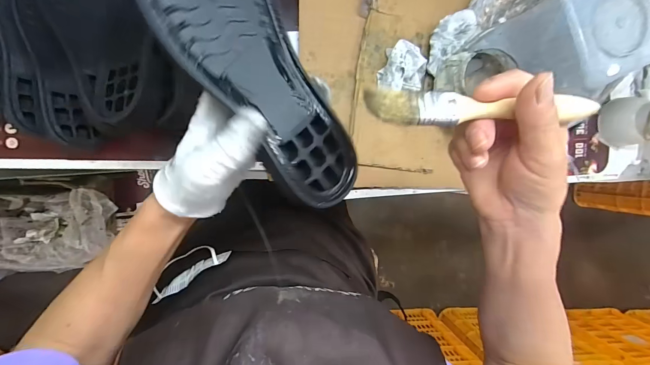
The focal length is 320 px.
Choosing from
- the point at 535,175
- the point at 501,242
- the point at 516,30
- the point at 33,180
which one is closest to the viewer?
the point at 535,175

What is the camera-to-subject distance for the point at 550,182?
20.5cm

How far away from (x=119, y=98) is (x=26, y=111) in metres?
0.123

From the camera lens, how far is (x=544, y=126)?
183 millimetres

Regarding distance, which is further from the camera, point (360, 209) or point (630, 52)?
point (360, 209)

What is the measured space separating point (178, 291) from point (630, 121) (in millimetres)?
628

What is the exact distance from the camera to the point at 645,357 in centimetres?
106.7

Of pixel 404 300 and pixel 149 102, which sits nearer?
pixel 149 102

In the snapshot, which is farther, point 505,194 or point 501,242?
point 501,242

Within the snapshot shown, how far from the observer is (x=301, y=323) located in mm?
198

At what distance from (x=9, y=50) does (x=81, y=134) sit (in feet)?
0.316

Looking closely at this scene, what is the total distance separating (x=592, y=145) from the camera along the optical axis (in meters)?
0.468

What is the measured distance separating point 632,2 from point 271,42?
0.351 meters

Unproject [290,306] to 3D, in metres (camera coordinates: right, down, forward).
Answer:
(-0.022, 0.081, 0.207)

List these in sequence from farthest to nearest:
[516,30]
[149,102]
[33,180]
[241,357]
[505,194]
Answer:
1. [33,180]
2. [516,30]
3. [149,102]
4. [505,194]
5. [241,357]

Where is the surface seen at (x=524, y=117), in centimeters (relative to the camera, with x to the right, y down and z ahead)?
(11.7, -3.8, 18.5)

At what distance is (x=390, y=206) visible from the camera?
4.119ft

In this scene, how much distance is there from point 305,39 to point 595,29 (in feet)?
0.968

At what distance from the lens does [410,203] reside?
1.214 m

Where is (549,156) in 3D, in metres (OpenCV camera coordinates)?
(0.137, -0.016, 0.193)

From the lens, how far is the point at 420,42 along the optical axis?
0.404 metres

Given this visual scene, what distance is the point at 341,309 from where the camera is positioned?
0.221m

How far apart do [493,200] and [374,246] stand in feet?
3.616
